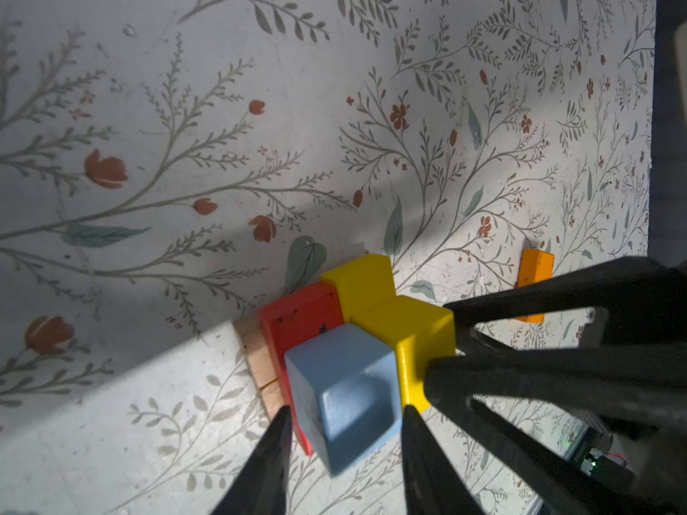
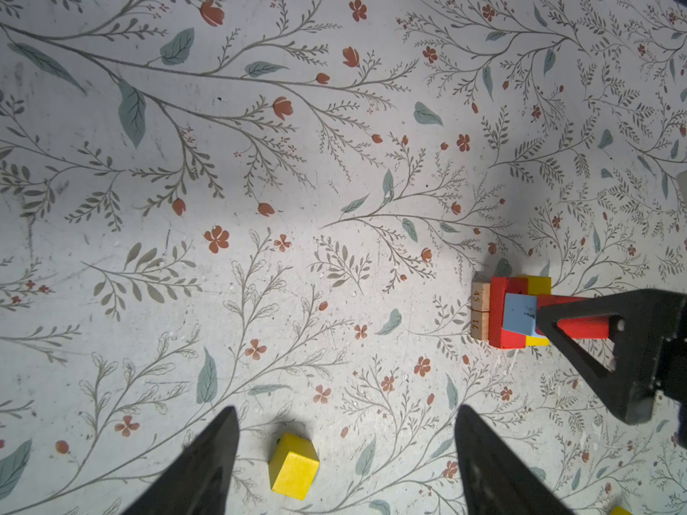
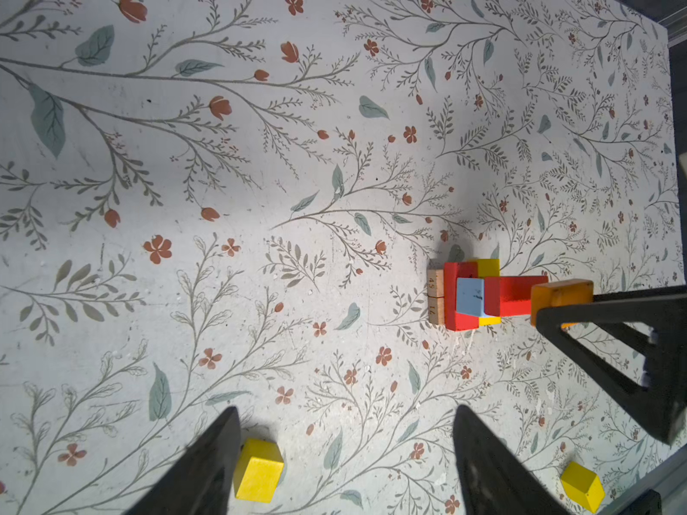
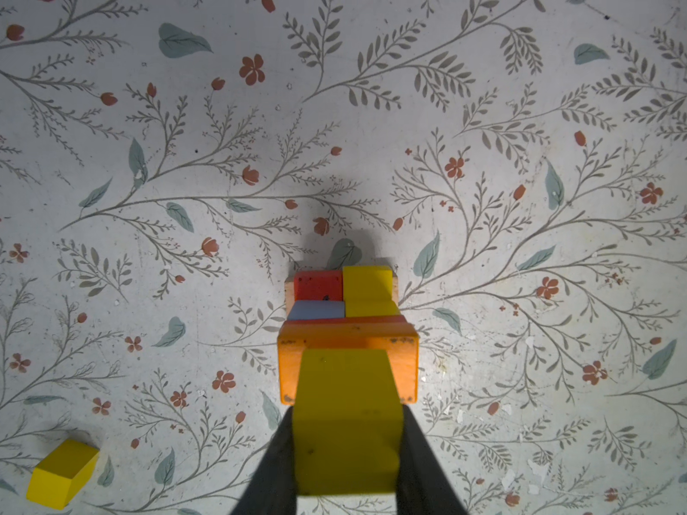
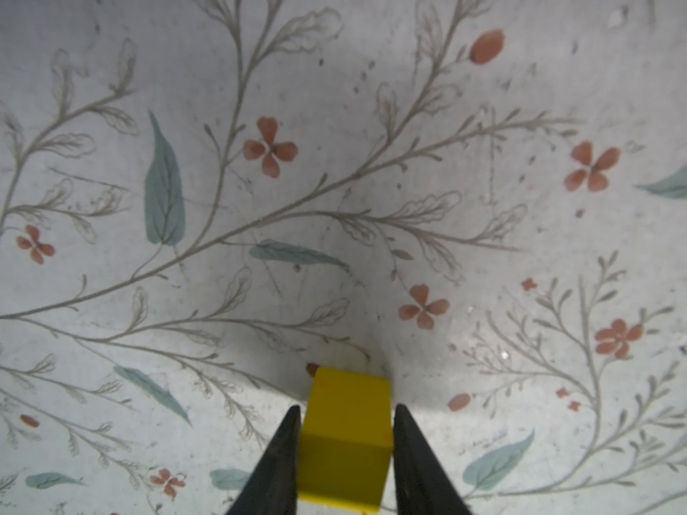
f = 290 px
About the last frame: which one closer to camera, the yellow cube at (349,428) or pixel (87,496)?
The yellow cube at (349,428).
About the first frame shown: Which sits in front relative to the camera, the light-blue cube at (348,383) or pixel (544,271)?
The light-blue cube at (348,383).
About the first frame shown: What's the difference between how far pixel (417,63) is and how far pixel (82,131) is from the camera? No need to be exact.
0.07 metres.
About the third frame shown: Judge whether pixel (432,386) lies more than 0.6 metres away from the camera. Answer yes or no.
No.
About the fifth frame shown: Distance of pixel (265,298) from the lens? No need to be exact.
0.09 metres.
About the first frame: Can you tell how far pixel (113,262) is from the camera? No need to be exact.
0.10 metres.
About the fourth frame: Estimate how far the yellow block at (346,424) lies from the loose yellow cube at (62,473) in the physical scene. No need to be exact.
0.25 metres.
